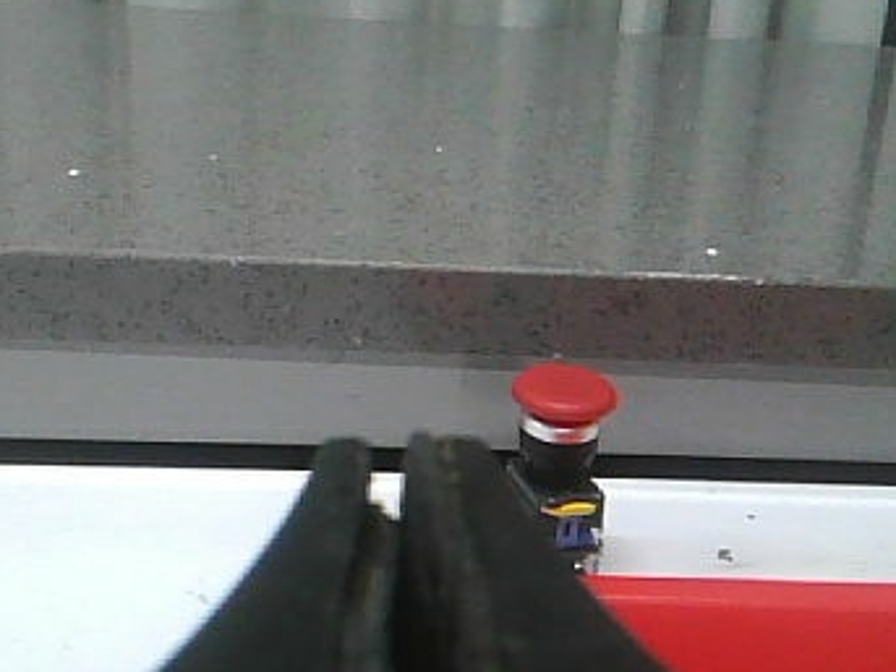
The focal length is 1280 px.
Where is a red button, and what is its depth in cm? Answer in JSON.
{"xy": [568, 396], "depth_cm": 45.9}
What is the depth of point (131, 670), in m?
0.417
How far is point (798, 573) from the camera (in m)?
0.497
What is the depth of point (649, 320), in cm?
53.2
